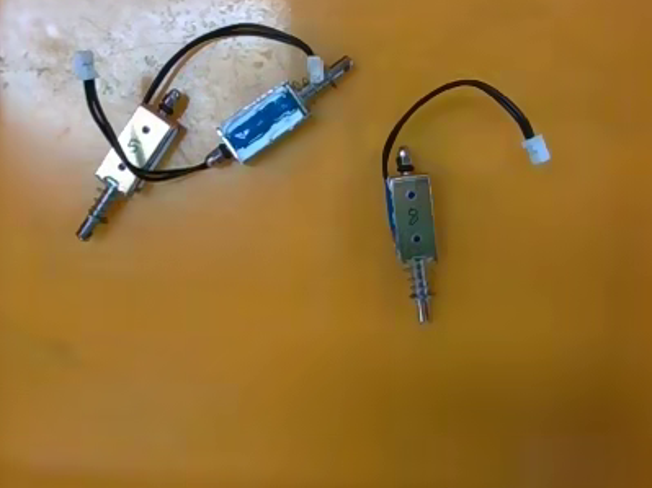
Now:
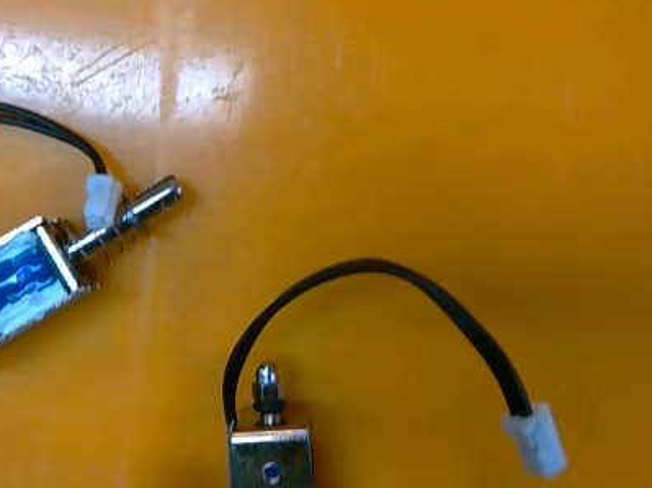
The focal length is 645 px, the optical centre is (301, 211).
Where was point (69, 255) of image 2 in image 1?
[302, 96]
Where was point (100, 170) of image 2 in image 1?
[311, 54]
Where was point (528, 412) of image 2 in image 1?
[532, 135]
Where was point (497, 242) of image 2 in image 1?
[518, 80]
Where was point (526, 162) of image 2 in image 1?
[532, 35]
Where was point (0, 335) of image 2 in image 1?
[271, 139]
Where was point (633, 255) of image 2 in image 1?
[592, 82]
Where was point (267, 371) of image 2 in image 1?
[403, 151]
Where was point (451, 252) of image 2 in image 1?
[494, 87]
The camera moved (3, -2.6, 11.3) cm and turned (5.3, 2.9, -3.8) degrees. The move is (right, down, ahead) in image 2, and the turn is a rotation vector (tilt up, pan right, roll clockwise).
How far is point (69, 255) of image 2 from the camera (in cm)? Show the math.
In image 1: (302, 96)
Lens distortion: small
With the camera's turn undone = (302, 96) rotated by (-5.3, -2.9, 3.8) degrees = (275, 156)
Disparity in x = 275 − 69 = 206 px
Pixels from centre = 275 − 301 = -26 px
Depth = (focal length × move right − pixels from centre × move ahead) / disparity = (645 × 3 − (-26) × 11.3) / 206 = (1935 − (-293.8)) / 206 = 2228.8 / 206 = 10.8 cm
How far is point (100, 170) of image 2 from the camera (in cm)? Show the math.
In image 1: (311, 54)
Lens distortion: small
With the camera's turn undone = (311, 54) rotated by (-5.3, -2.9, 3.8) degrees = (287, 116)
Disparity in x = 287 − 100 = 187 px
Pixels from centre = 287 − 301 = -14 px
Depth = (focal length × move right − pixels from centre × move ahead) / disparity = (645 × 3 − (-14) × 11.3) / 187 = (1935 − (-158.2)) / 187 = 2093.2 / 187 = 11.2 cm
